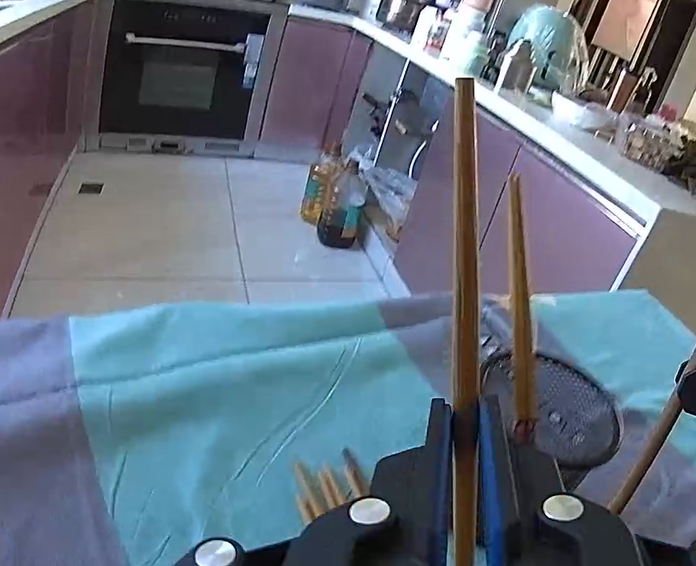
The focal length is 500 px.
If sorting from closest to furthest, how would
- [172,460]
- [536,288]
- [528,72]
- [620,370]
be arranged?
[172,460]
[620,370]
[536,288]
[528,72]

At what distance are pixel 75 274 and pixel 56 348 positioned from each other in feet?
4.527

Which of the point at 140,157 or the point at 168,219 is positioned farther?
the point at 140,157

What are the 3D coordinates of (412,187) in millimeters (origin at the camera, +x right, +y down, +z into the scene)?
(221, -336, 1741)

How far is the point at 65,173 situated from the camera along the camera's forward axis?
197.1 centimetres

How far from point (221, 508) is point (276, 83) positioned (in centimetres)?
230.7

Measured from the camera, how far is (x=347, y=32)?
85.91 inches

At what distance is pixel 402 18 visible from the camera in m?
1.954

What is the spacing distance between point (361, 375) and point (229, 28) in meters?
2.169

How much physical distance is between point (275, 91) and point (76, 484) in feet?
7.580

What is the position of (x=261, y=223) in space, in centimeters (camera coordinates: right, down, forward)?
(-35.3, -23.6, 200.4)

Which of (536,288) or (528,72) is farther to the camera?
(528,72)

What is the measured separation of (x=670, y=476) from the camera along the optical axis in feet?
1.012

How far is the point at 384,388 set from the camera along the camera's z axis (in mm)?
344

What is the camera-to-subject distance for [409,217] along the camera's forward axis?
1.634m

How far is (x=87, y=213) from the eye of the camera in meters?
1.770

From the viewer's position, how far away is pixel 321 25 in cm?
213.9
